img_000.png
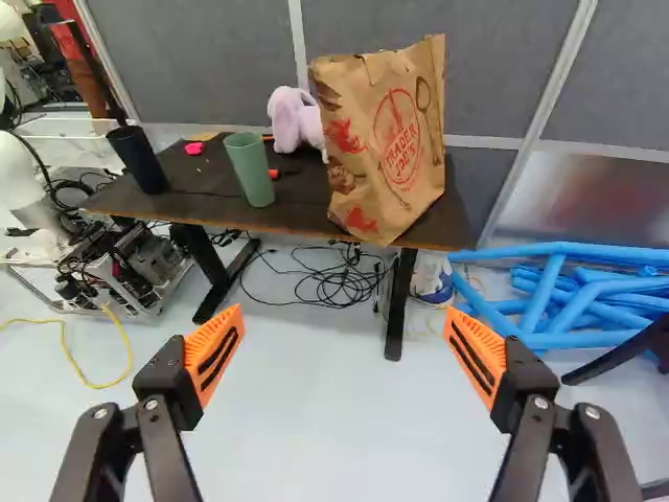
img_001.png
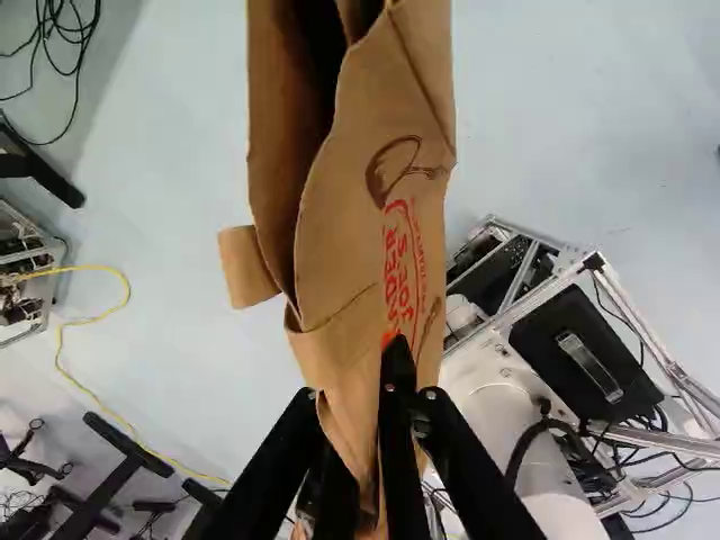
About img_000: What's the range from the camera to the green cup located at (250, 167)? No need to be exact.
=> 58 centimetres.
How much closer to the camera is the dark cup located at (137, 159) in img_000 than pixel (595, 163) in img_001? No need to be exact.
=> 17 centimetres.
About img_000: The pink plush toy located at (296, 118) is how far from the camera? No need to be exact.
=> 83 centimetres.
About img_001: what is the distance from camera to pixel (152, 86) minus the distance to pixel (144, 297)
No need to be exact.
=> -29 centimetres.
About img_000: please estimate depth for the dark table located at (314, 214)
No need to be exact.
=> 63 centimetres.
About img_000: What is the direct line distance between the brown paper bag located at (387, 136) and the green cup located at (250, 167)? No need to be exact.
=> 32 centimetres.
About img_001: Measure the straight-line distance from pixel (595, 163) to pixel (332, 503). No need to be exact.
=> 112 centimetres.
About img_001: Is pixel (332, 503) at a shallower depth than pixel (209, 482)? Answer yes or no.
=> Yes.
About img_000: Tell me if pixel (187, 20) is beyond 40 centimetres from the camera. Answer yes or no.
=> Yes.
